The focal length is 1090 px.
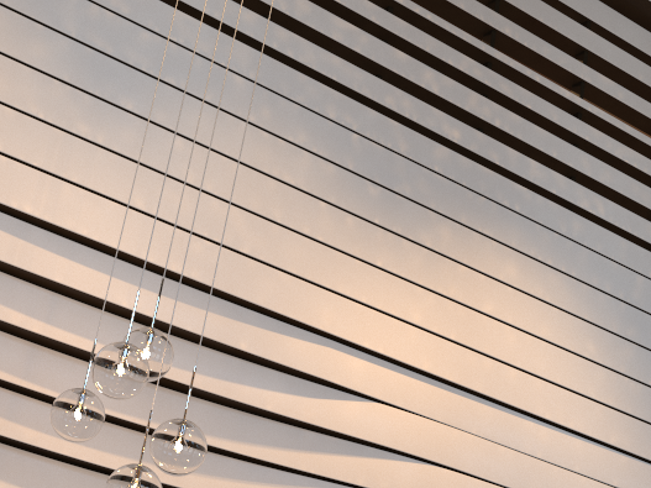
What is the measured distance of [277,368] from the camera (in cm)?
433

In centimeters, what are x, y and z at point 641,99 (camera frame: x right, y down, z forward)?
(161, -72, 597)

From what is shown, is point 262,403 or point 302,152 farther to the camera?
point 302,152

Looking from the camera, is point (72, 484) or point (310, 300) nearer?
point (72, 484)

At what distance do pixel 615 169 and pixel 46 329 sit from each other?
3.08 meters

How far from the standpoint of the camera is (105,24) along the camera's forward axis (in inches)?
163

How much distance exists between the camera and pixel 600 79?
582 centimetres

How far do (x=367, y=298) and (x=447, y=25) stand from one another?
4.76ft

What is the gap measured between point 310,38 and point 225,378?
156 cm

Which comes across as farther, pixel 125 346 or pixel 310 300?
pixel 310 300

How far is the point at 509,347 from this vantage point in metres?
4.92

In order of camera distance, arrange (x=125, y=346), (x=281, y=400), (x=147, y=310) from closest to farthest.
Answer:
(x=125, y=346) → (x=147, y=310) → (x=281, y=400)

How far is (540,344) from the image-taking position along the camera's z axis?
5.03m

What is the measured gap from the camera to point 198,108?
4.29m

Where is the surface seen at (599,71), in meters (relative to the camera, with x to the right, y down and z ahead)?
(1.40, -0.87, 5.98)

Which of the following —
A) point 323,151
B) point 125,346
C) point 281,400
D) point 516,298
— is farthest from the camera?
point 516,298

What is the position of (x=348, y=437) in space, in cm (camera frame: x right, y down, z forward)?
(10, 79, 442)

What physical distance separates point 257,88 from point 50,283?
47.8 inches

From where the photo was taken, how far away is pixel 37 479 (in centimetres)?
392

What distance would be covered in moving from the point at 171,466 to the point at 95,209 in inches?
48.1

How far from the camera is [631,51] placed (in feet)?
20.0

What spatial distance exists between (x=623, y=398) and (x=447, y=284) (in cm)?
112

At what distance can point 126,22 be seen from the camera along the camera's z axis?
4.20 meters
